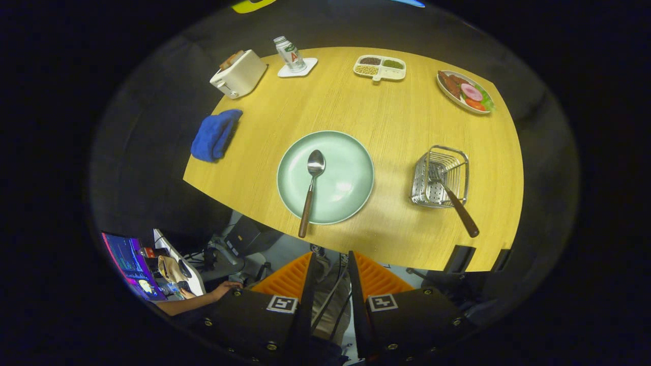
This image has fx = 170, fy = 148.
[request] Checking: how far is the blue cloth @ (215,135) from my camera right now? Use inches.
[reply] about 15 in
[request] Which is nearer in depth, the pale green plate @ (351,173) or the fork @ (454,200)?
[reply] the fork
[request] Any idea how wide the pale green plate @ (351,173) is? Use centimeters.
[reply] about 21 cm
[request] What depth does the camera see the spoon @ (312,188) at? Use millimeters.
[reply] about 337 mm
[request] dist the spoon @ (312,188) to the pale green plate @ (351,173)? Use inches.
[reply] about 3 in
